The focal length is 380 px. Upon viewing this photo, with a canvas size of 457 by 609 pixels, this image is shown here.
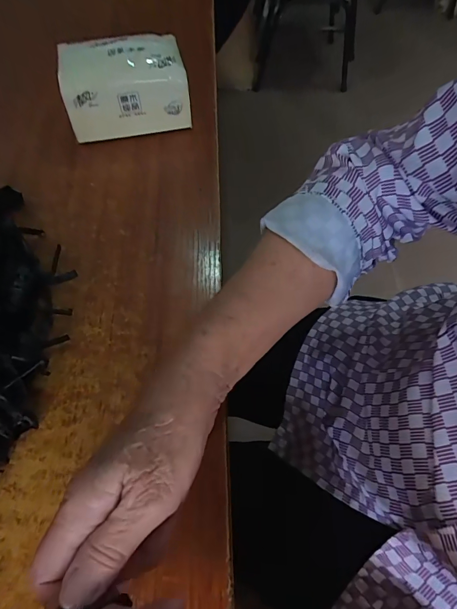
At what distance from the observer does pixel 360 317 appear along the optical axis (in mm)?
436

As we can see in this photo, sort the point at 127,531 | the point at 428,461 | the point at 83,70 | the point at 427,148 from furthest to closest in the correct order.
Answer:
the point at 83,70
the point at 428,461
the point at 427,148
the point at 127,531

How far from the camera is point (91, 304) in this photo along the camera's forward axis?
34.2 centimetres

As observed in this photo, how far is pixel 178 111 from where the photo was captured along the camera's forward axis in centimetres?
43.3

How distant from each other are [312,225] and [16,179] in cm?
32.5

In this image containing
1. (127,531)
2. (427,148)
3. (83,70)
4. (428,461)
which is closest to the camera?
(127,531)

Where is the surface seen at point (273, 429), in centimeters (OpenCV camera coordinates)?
(6.1, 16.9, 51.6)

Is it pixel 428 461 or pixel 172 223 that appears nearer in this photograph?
pixel 428 461

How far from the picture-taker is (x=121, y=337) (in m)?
0.327

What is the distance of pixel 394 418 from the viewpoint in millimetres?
307

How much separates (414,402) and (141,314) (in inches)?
9.25

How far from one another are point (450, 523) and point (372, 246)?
192mm

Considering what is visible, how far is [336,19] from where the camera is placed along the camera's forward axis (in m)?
1.344

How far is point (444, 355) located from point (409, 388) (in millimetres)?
44

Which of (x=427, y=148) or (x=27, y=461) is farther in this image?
(x=27, y=461)

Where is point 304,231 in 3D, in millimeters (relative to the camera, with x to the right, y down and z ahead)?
(52, -50, 261)

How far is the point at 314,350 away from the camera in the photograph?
1.442 feet

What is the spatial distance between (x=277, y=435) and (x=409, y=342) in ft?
0.633

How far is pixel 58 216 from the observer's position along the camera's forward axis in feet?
1.293

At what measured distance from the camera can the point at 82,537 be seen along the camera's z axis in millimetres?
186

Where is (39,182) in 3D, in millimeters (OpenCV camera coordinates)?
(-206, -133, 414)

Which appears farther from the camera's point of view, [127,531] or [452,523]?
[452,523]

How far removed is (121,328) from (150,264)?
6.9cm
